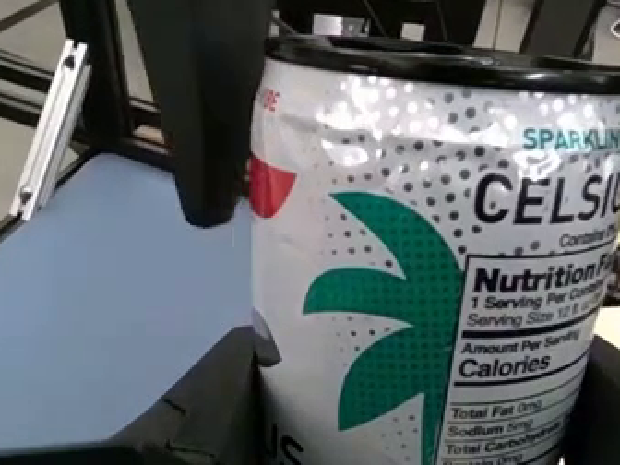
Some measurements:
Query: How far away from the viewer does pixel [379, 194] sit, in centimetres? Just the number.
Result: 7.3
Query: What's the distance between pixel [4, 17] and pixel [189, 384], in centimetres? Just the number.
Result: 283.9
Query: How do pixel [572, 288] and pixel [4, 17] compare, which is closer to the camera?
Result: pixel [572, 288]
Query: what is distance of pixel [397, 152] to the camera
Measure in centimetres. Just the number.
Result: 7.2
